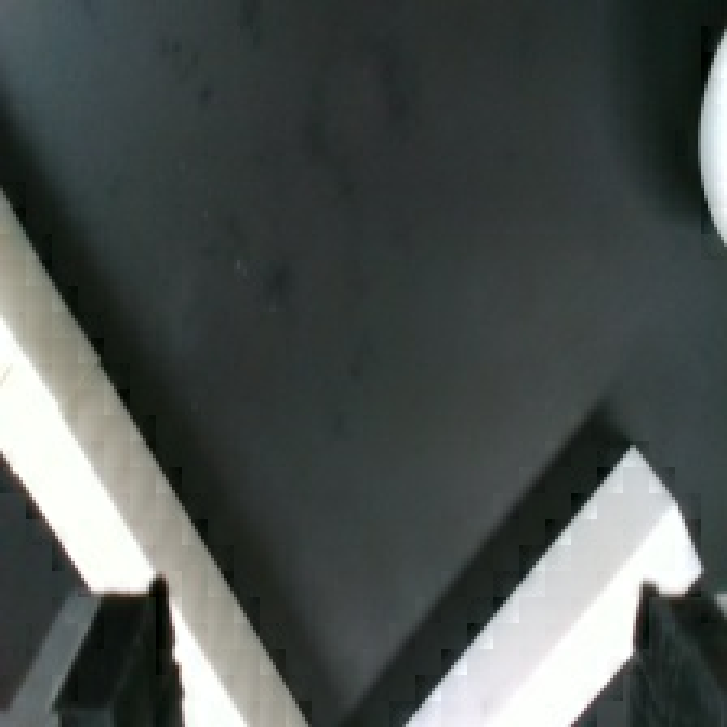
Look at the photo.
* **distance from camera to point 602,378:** 207 millimeters
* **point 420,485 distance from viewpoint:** 212 millimeters
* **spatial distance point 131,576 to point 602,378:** 184 millimeters
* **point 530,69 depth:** 187 millimeters
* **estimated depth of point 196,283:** 196 millimeters
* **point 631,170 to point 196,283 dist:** 166 millimeters
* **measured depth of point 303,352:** 202 millimeters
